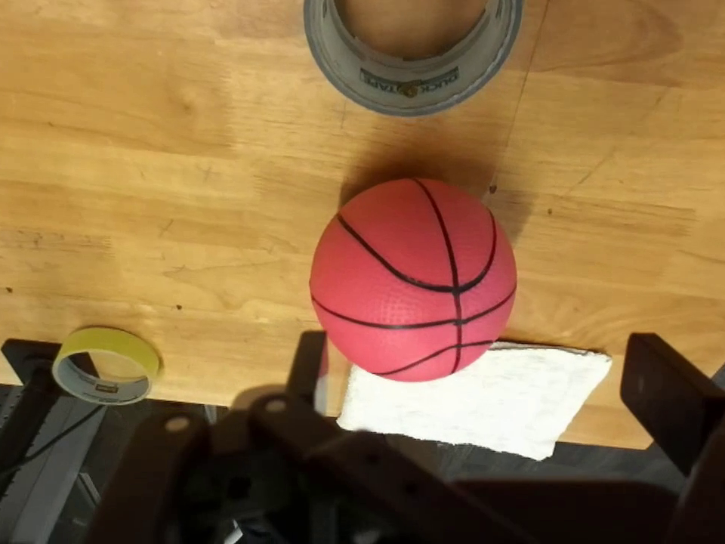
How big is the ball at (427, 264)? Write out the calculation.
Real size ≈ 11.0 cm
Opposite edges: (341, 351), (485, 207)
Size in pixels = sqrt((485 - 341)^2 + (351 - 207)^2) = 204 px
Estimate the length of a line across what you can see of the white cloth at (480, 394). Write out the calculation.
Real size ≈ 21.3 cm
Opposite edges: (349, 376), (580, 408)
Size in pixels = sqrt((580 - 349)^2 + (408 - 376)^2) = 233 px
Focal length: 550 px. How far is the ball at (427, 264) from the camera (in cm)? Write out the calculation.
Depth = focal length * real size / size in pixels = 550 * 11.0 / 204 = 29.7 cm
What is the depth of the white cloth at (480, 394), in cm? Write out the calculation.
Depth = focal length * real size / size in pixels = 550 * 21.3 / 233 = 50.3 cm
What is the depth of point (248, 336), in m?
0.48
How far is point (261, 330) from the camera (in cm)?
46.9
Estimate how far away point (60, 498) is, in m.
1.07
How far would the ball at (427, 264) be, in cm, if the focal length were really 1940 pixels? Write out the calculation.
Depth = focal length * real size / size in pixels = 1940 * 11.0 / 204 = 104.6 cm
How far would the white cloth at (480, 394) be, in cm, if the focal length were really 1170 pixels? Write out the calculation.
Depth = focal length * real size / size in pixels = 1170 * 21.3 / 233 = 107.0 cm
